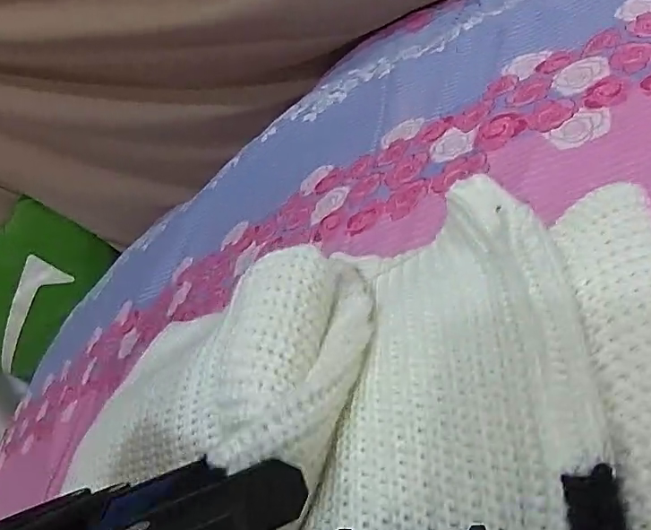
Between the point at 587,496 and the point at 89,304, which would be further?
the point at 89,304

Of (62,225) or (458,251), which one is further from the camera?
(62,225)

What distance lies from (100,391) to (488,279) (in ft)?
1.492

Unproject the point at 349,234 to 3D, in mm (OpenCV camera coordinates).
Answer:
(15, -19, 348)

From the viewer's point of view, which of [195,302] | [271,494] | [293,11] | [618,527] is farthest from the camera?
[293,11]

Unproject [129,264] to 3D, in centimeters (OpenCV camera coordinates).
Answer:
(-25.6, -1.1, 70.0)

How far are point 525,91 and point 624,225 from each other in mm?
188

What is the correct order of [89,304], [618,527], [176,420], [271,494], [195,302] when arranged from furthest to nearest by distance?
[89,304] → [195,302] → [176,420] → [271,494] → [618,527]

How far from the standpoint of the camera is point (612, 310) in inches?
5.53

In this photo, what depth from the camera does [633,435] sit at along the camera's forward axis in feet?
0.358

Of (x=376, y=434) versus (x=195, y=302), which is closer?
(x=376, y=434)

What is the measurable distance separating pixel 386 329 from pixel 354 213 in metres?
0.172

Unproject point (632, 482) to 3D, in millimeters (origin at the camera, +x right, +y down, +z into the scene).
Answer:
(67, 45, 100)

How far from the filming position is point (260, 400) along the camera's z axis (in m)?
0.173

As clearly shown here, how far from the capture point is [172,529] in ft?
0.379

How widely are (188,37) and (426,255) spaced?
50.0cm

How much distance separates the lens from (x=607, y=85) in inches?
10.66

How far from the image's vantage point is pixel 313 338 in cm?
19.4

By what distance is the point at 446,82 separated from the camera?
16.08 inches

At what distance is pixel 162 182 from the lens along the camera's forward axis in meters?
0.823

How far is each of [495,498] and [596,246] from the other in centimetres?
8.9

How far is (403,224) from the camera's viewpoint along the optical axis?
0.310 metres

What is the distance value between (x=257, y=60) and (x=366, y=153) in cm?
30.5
